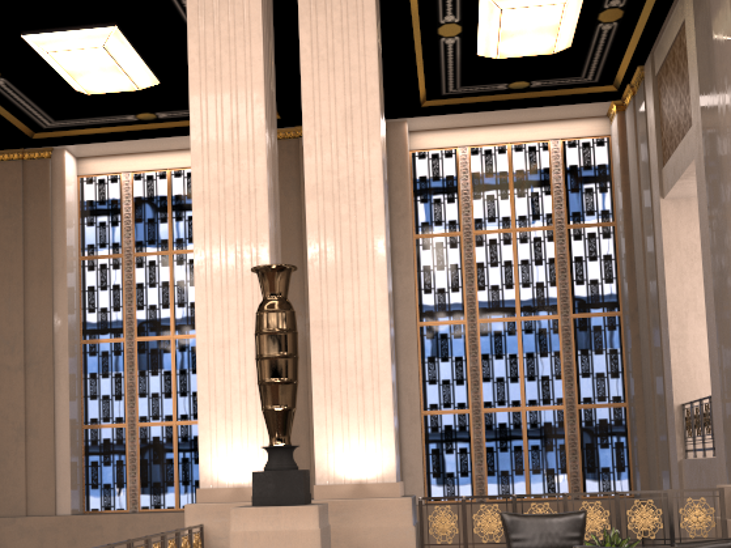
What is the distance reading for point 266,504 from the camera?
8.45m

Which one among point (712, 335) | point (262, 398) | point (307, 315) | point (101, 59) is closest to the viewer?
point (262, 398)

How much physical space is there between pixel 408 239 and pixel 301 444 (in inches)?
133

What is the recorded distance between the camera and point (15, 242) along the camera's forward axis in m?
17.5

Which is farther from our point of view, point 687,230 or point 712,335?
point 687,230

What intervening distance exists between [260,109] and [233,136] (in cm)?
35

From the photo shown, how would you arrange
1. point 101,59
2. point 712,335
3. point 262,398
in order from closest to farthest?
point 262,398 → point 712,335 → point 101,59

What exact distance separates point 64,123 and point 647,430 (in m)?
9.51

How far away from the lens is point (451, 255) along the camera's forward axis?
57.8ft

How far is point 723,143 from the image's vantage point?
10697mm

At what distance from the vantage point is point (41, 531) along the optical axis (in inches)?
646

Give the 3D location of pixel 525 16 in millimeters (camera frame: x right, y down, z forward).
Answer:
(1803, -2926, 13628)

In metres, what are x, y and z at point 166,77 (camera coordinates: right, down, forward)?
(-2.66, -2.62, 15.49)

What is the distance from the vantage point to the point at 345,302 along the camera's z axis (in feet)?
33.3

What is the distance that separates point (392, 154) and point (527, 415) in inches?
170

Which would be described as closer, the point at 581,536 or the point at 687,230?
the point at 581,536

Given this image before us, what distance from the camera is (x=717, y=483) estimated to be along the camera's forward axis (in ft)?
40.7

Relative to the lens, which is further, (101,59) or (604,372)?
(604,372)

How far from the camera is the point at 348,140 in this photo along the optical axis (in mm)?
10385

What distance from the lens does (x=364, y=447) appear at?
390 inches

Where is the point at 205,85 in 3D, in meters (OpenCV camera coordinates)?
(-1.46, -1.71, 10.59)

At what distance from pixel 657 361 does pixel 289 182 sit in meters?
5.89

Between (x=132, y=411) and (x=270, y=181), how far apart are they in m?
8.11
